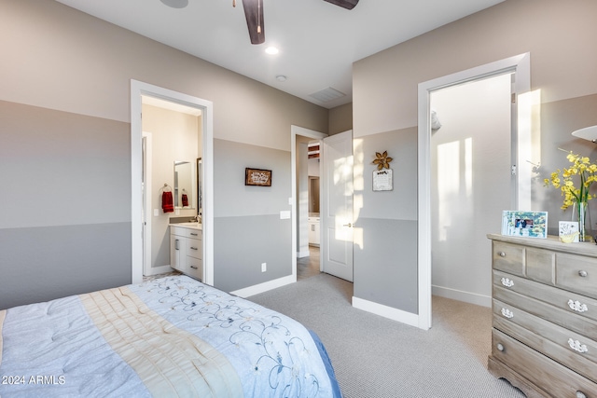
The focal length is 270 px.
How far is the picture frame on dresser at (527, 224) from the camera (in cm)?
184.5
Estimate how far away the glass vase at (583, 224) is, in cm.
168.8
